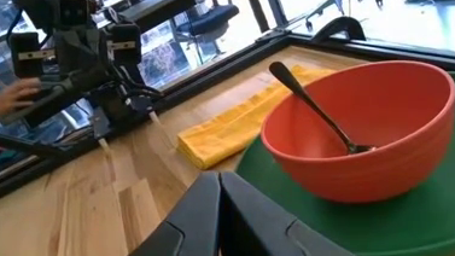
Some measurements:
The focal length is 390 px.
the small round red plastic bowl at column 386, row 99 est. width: 14.5 centimeters
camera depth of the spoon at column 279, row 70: 40.5 centimeters
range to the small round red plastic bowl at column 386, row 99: 37.3 centimeters
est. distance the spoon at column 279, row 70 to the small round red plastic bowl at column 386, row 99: 10.5 centimeters
